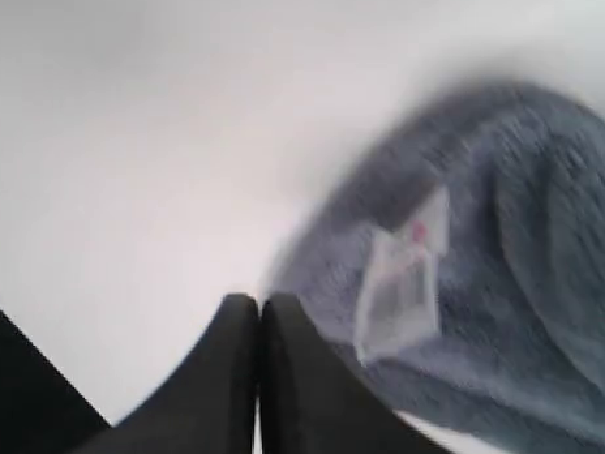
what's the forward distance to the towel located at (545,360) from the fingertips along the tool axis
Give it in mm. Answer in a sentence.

The forward offset of the towel located at (545,360) from the gripper's fingertips along the tool axis is 51 mm.

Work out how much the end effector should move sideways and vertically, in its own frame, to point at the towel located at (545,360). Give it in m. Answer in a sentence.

To center the towel located at (545,360) on the tool axis, the gripper moves 0.081 m to the right and 0.033 m down.

